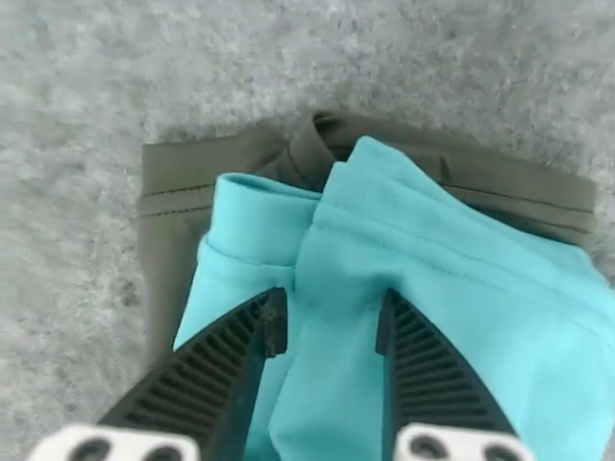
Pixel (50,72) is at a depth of 15.3 centimetres.
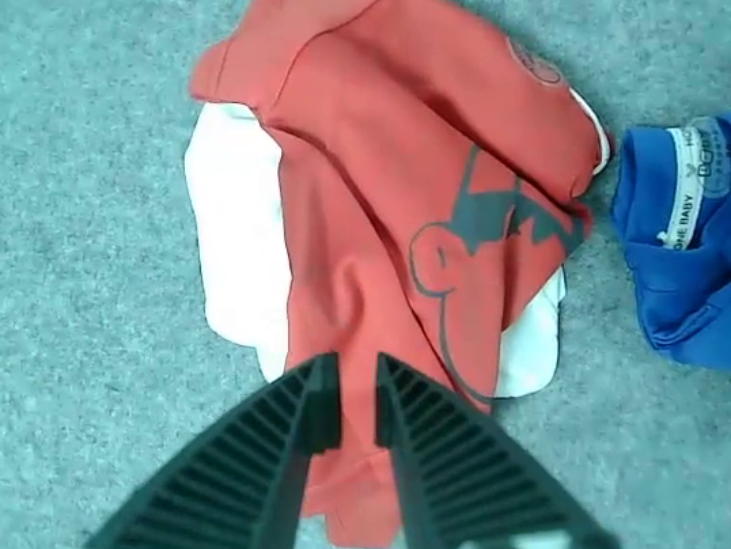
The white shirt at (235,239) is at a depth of 27.7 centimetres.
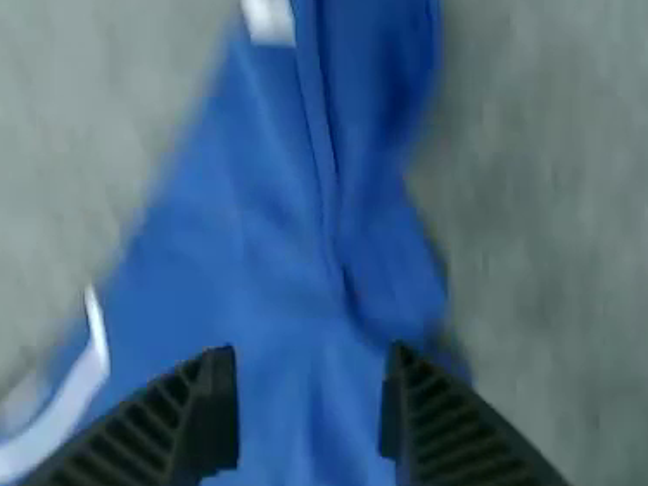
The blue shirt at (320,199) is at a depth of 29.2 centimetres.
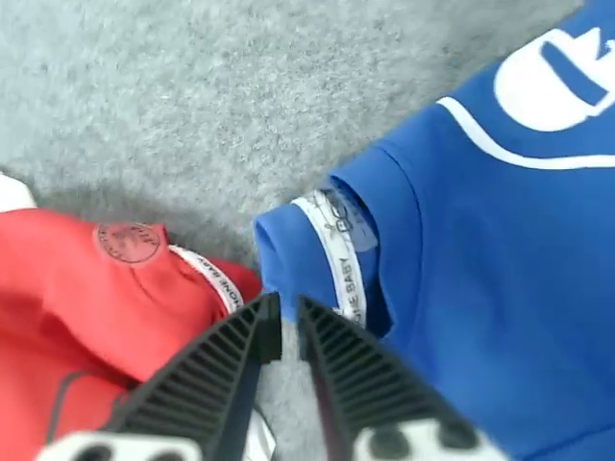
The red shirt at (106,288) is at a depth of 16.5 centimetres.
